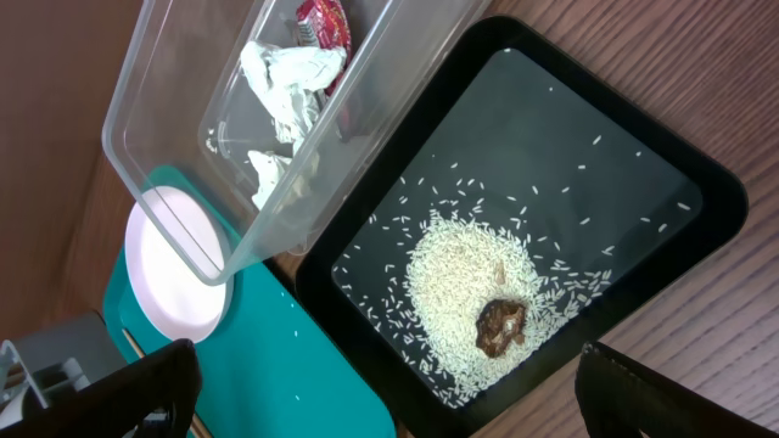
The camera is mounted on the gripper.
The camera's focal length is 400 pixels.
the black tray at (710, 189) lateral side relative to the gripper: Right
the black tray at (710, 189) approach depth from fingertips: 0.15 m
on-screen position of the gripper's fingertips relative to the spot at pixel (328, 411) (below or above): Above
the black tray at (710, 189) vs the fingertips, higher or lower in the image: Higher
